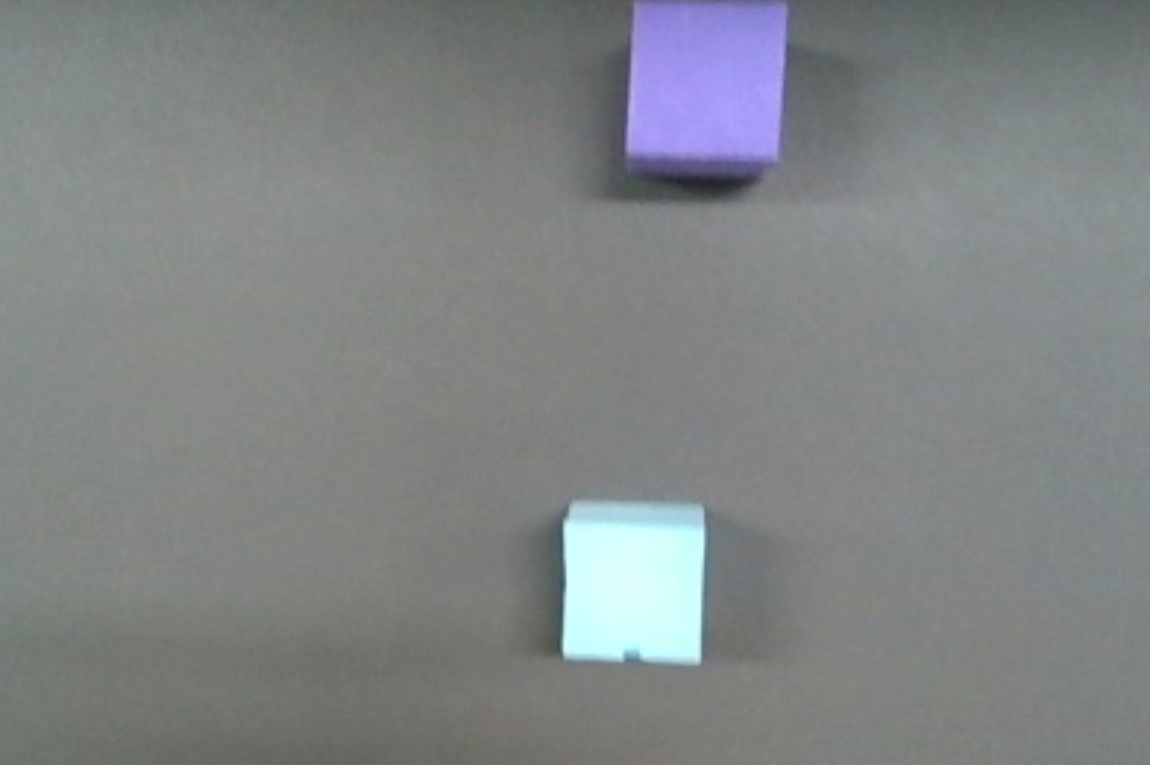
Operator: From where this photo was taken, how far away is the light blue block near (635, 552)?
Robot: Approximately 48.5 cm.
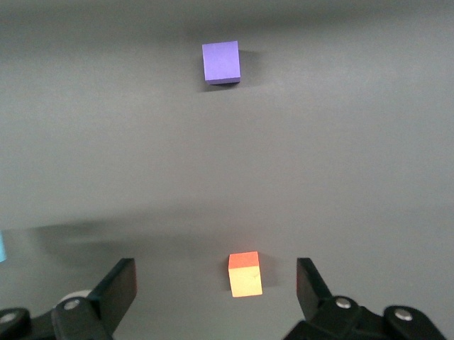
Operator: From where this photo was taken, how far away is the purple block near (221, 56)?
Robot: Approximately 47.1 cm.
